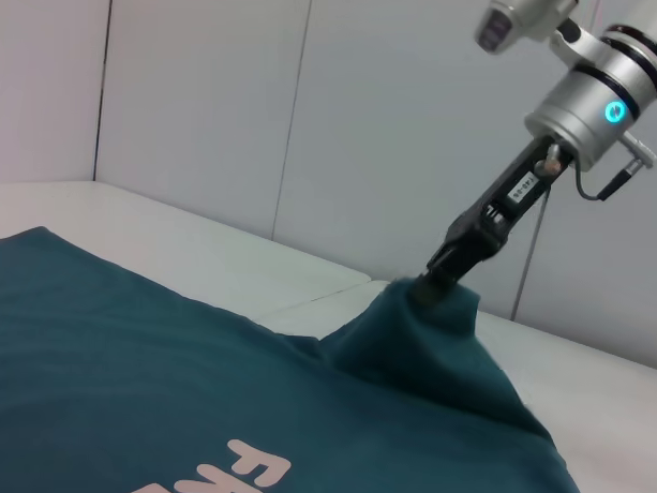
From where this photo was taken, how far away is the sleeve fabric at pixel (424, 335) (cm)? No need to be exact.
Somewhere near 54 centimeters.
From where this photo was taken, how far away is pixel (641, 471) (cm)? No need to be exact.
Somewhere near 52 centimeters.
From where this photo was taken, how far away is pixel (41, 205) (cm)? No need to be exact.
Somewhere near 96 centimeters.
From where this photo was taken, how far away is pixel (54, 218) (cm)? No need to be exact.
Somewhere near 91 centimeters.
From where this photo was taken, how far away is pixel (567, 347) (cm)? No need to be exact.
Somewhere near 79 centimeters.
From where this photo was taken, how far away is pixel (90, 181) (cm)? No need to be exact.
Somewhere near 118 centimeters.
